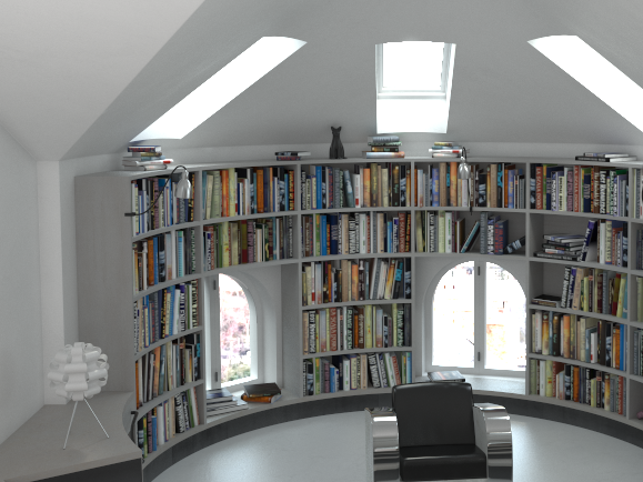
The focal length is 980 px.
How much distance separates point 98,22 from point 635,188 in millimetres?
4206

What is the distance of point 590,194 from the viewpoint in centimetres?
732

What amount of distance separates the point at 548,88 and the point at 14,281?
152 inches

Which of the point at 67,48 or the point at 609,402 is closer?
the point at 67,48

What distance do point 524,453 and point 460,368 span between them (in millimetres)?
1528

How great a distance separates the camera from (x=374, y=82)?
7.36 meters

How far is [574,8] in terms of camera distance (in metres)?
5.31

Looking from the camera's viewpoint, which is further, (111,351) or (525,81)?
(525,81)

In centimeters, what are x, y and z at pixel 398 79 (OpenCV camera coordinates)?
(163, -344, 2072)

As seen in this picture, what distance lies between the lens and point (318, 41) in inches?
264

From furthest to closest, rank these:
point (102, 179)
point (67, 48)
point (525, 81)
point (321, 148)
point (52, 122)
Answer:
point (321, 148)
point (525, 81)
point (102, 179)
point (52, 122)
point (67, 48)

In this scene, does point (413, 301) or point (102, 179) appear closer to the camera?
point (102, 179)

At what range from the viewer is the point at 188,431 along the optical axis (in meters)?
7.23

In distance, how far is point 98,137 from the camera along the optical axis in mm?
6020

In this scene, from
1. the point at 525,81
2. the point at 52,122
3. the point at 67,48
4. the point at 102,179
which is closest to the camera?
the point at 67,48

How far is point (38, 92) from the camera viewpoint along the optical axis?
5.01 m

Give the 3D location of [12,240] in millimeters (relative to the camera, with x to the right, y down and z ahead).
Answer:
(-1704, -10, 5631)

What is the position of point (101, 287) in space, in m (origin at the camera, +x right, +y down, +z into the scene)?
(-1.37, 0.28, 6.35)

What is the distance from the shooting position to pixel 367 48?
22.8ft

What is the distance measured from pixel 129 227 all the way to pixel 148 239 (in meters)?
0.45

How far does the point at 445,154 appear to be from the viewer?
7855 millimetres

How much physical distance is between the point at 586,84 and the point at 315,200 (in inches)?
91.2

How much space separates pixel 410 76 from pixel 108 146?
14799mm
